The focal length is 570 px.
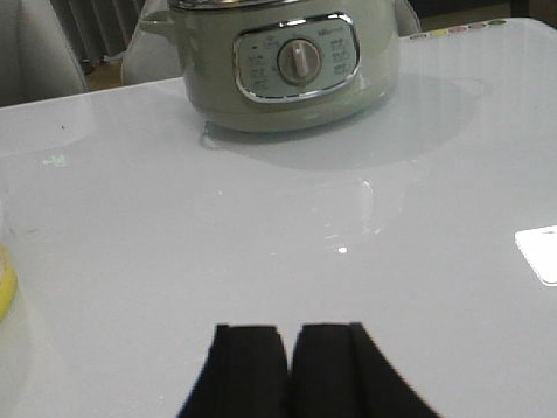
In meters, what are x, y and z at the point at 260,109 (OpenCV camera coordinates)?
(-0.018, -0.100, 0.579)

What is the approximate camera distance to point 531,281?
36.3 centimetres

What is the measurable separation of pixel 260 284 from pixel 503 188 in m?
0.213

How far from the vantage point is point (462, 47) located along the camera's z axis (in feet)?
2.546

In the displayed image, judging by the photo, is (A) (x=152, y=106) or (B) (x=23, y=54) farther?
(B) (x=23, y=54)

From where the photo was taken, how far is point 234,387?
0.308ft

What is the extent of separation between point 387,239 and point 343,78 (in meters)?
0.209

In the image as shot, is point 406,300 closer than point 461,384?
No

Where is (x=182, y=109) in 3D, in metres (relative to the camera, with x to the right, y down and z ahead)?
(-0.124, -0.130, 0.749)

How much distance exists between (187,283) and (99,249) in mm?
106

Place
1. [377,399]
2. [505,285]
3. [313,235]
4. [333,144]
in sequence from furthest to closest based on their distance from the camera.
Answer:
1. [333,144]
2. [313,235]
3. [505,285]
4. [377,399]

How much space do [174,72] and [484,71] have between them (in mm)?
495

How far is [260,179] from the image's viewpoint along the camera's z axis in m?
0.545

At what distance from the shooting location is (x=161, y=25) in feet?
2.018

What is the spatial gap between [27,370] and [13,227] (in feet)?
0.700

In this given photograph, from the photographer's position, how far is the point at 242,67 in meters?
0.558

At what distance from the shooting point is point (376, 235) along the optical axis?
0.433 m

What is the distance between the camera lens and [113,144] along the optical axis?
26.98 inches

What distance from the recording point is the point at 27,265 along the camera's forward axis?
0.481 meters

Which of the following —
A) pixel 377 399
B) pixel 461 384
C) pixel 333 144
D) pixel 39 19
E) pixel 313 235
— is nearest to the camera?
pixel 377 399

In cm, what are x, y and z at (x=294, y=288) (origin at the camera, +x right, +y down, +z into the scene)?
(1.1, 5.5, 39.4)

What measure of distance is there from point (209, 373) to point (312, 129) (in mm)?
545

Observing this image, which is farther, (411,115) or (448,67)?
(448,67)
